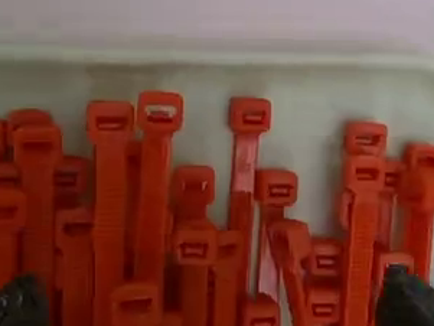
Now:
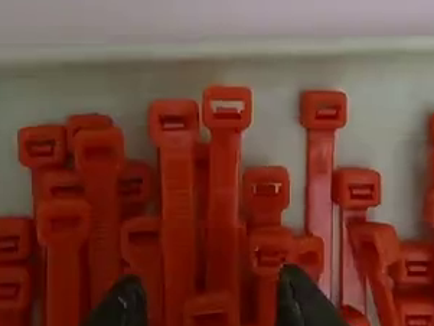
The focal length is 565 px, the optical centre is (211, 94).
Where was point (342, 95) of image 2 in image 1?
[267, 103]
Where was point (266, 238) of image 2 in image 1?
[190, 232]
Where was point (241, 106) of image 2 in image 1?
[173, 111]
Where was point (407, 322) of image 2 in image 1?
[314, 309]
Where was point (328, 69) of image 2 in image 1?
[255, 78]
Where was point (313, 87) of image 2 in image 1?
[242, 94]
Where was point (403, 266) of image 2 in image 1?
[313, 259]
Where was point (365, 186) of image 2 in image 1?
[283, 186]
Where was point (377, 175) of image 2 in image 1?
[294, 176]
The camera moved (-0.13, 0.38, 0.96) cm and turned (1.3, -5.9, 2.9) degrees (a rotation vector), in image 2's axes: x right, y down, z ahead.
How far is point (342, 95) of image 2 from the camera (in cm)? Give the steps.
Same point in image 1: (267, 103)
Lens distortion: small
With the camera's turn undone = (267, 103) rotated by (-1.3, 5.9, -2.9) degrees = (327, 112)
Disparity in y = 112 − 95 = 17 px
Pixels from centre = 112 − 94 = 18 px
Depth = (focal length × move down − pixels from centre × move ahead) ÷ disparity = (565 × 0.38 − 18 × 0.96) ÷ 17 = (214.7 − 17.28) ÷ 17 = 197.42 ÷ 17 = 11.6 cm
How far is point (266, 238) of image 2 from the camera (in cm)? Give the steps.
Same point in image 1: (190, 232)
Lens distortion: small
With the camera's turn undone = (190, 232) rotated by (-1.3, 5.9, -2.9) degrees = (256, 245)
Disparity in x = 256 − 266 = -10 px
Pixels from centre = 256 − 211 = 45 px
Depth = (focal length × move right − pixels from centre × move ahead) ÷ disparity = (565 × (-0.13) − 45 × 0.96) ÷ (-10) = (-73.45 − 43.2) ÷ (-10) = -116.65 ÷ (-10) = 11.7 cm
